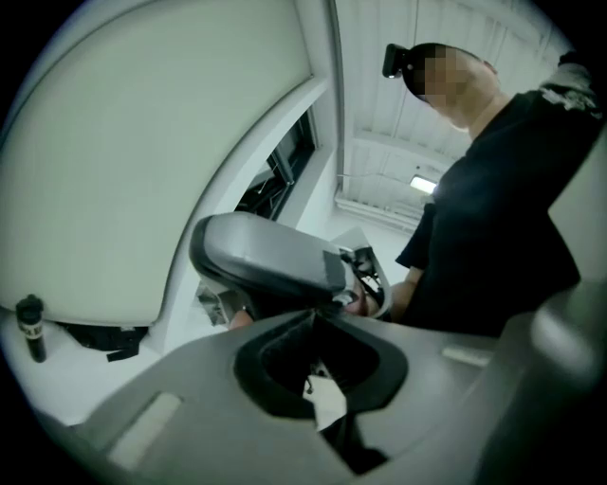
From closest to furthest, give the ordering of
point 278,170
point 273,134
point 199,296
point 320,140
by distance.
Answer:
point 273,134, point 199,296, point 278,170, point 320,140

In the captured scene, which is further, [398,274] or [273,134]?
[398,274]

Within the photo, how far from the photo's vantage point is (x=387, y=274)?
239.4cm

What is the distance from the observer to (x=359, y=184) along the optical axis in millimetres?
2294

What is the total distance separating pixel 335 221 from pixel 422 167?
1747mm

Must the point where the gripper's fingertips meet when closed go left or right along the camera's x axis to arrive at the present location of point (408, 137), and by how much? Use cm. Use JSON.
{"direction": "right", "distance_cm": 110.3}

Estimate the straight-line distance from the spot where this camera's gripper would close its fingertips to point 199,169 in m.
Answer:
0.620

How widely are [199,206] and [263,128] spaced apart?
1.557ft

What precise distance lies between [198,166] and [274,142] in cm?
37.4

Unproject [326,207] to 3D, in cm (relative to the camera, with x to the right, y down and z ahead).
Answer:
(30.1, -51.2, 219.0)

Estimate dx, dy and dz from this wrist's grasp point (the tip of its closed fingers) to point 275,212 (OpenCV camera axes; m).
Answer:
(-0.307, -0.314, 1.192)

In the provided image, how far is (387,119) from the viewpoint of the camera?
1113 millimetres

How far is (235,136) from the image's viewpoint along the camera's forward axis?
0.514 meters

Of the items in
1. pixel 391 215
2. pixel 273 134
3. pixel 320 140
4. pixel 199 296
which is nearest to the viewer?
pixel 273 134

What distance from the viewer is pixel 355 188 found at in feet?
8.057

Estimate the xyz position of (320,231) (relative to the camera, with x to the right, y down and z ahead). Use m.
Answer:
(0.201, -0.142, 2.262)

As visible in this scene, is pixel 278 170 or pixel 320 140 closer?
pixel 278 170

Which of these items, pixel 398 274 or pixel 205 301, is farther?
pixel 398 274

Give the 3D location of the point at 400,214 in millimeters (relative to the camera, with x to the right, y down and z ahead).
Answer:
(1622, -453, 2215)

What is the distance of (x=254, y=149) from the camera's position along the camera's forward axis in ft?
1.760

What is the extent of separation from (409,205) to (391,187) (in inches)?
20.84

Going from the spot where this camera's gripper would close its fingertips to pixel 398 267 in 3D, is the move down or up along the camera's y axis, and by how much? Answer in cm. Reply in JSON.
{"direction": "down", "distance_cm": 45.5}

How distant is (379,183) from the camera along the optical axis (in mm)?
2060

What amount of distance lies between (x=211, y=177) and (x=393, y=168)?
2095mm

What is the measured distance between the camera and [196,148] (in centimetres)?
38.9

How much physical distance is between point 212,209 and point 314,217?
1.316 meters

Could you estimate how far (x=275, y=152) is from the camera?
3.161ft
